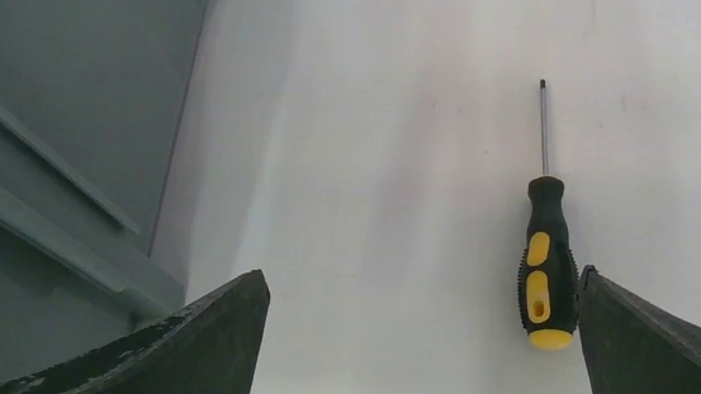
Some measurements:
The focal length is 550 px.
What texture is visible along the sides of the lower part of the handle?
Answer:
The sides of the handle have small, dark ridges.
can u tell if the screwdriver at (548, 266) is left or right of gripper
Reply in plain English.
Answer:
To reach the screwdriver at (548, 266), the hand has to go right.
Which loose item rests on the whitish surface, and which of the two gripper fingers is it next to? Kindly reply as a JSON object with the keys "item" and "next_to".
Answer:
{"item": "screwdriver", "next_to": "right gripper finger"}
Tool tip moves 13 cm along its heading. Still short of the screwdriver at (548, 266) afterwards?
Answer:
no
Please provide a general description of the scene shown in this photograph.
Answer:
A screwdriver with a black and yellow handle lies on a plain, whitish surface, with its shaft pointing towards the top of the photo. Two dark gripper fingers enter from the lower corners, and the right-hand finger is close to the handle. A grey-green structure with straight edges occupies the left side.
